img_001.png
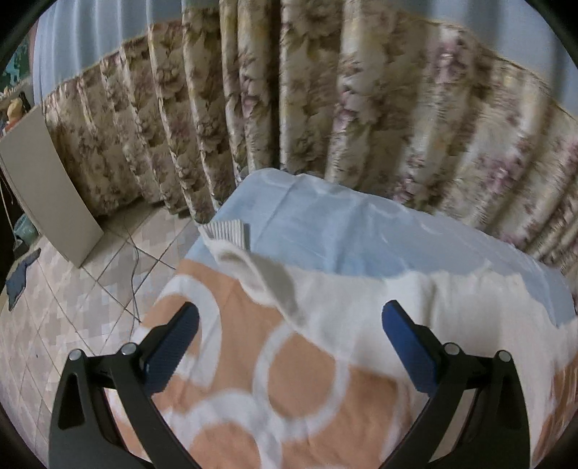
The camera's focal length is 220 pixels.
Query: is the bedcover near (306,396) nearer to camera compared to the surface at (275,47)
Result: Yep
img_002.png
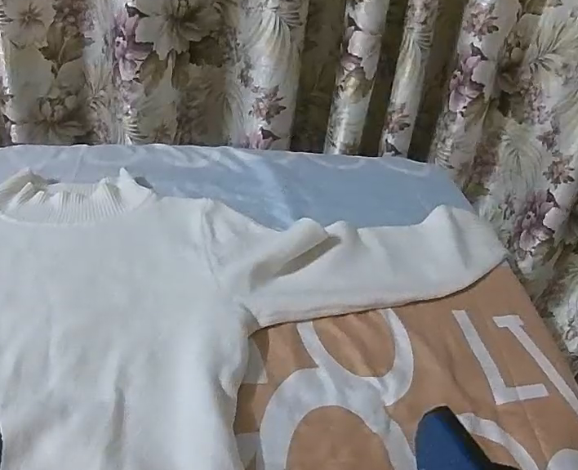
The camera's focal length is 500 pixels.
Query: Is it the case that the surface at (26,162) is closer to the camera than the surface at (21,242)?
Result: Nope
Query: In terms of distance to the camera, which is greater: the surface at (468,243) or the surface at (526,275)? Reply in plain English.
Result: Looks like the surface at (526,275).
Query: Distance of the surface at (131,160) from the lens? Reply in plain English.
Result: Estimated at 24.3 inches.
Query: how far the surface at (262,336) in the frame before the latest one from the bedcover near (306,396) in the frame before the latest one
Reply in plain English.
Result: Best guess: 3.3 inches.
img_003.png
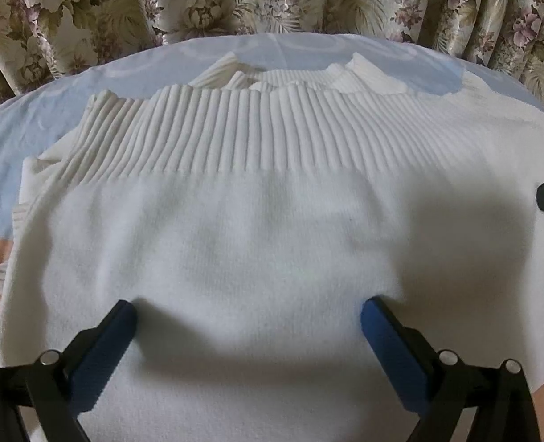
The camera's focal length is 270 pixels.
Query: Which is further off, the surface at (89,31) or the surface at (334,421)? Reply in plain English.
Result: The surface at (89,31) lies farther out.
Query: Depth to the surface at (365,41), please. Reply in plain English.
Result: About 10.6 inches from the camera.
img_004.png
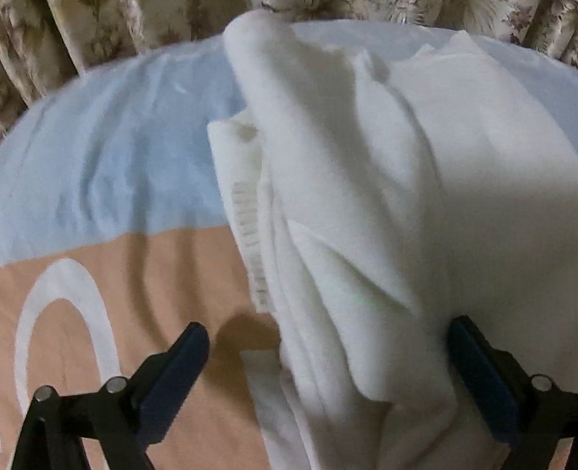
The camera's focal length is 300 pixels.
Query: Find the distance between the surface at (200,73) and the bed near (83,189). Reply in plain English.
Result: Somewhere around 5.3 inches.
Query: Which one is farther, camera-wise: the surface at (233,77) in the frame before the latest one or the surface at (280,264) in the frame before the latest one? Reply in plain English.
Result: The surface at (233,77) in the frame before the latest one is further away.
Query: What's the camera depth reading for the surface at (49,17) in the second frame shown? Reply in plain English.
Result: About 27.7 inches.
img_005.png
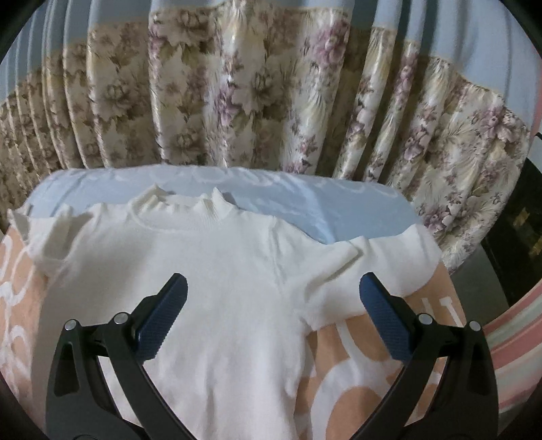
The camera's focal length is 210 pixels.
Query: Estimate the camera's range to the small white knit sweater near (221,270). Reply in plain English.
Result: Looks like 10.1 inches.
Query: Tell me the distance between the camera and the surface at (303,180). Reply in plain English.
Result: 16.6 inches.
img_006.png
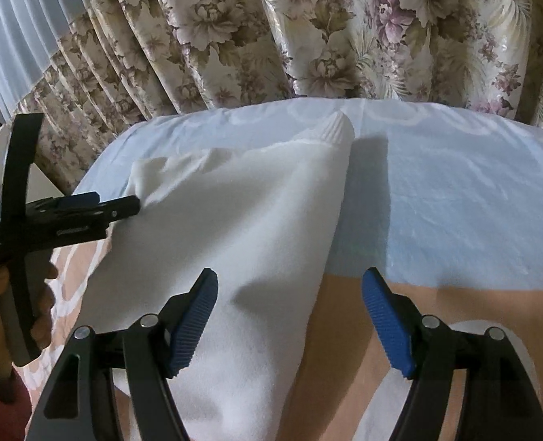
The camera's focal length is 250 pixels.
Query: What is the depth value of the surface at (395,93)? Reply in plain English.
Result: Depth: 14.4 inches.
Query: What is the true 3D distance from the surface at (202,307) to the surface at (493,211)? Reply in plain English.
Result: Straight line: 9.1 inches.
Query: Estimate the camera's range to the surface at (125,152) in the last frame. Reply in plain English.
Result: I'd estimate 15.8 inches.
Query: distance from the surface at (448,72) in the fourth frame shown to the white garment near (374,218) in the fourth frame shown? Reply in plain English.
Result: I get 5.4 inches.
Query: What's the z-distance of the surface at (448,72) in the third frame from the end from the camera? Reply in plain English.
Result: Depth: 5.8 inches.
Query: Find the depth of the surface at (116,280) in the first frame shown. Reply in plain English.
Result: The depth is 34.8 inches.
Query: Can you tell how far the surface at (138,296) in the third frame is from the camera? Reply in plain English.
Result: Maybe 4.1 inches.
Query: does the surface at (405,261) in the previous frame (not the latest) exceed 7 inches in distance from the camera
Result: Yep
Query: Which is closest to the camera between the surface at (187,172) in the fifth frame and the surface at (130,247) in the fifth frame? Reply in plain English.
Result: Should be the surface at (130,247) in the fifth frame.
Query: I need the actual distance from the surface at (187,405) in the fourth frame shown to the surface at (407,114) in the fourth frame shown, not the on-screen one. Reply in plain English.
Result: 6.3 inches
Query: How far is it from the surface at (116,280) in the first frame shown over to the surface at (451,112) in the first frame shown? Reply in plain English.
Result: The distance is about 58.9 inches.
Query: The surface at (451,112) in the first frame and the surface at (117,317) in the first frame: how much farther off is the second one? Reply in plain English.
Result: Depth difference is 15.6 inches.
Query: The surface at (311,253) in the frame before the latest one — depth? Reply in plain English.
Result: It's 11.6 inches away.
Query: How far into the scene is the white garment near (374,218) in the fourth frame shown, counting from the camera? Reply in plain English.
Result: Somewhere near 3.5 inches.
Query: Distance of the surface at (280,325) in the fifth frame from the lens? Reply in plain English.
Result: 8.3 inches, roughly.
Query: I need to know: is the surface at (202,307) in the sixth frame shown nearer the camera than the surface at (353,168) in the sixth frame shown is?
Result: Yep
